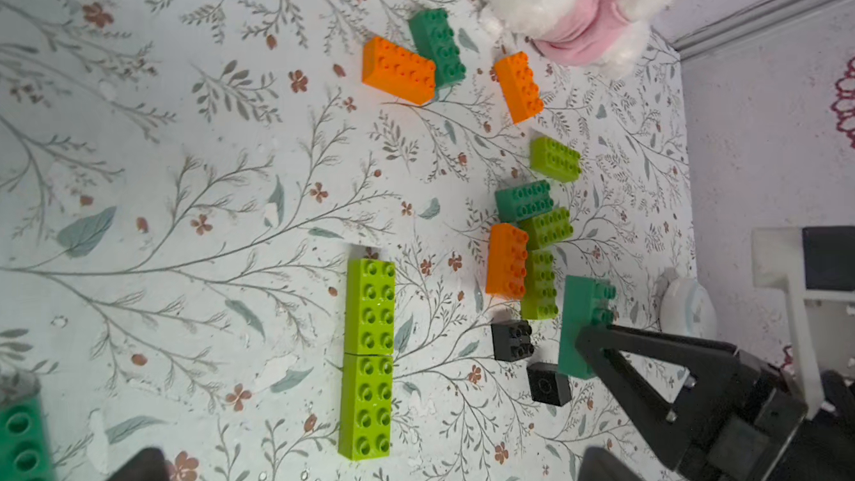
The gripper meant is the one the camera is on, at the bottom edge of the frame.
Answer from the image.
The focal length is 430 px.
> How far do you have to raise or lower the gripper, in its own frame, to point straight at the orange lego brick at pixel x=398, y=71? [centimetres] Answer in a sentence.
In the gripper's frame, the vertical correction needed to align with the orange lego brick at pixel x=398, y=71 is 3.5 centimetres up.
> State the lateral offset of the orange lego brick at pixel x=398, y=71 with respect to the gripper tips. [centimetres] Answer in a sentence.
The horizontal offset in the image from the tool tip to the orange lego brick at pixel x=398, y=71 is 1.5 centimetres right.
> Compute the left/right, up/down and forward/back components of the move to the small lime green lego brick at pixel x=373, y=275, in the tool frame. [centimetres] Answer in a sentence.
Measured from the fingertips in the gripper frame, the small lime green lego brick at pixel x=373, y=275 lies 0.5 centimetres left, 8.4 centimetres down and 20.1 centimetres forward.
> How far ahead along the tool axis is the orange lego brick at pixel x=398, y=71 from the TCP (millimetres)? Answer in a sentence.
Ignoring sideways offset, the orange lego brick at pixel x=398, y=71 is ahead of the fingertips along the tool axis by 302 millimetres.
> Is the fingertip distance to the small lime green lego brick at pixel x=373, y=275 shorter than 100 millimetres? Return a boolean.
False
